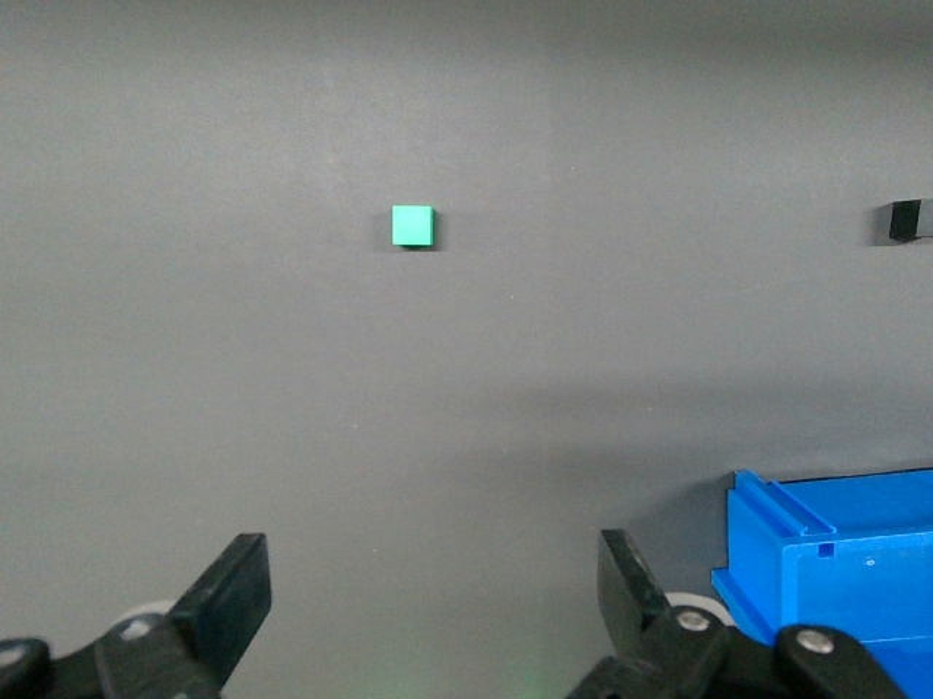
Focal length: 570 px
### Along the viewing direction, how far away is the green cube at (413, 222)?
52.0 cm.

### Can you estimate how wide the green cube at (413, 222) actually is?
3.7 cm.

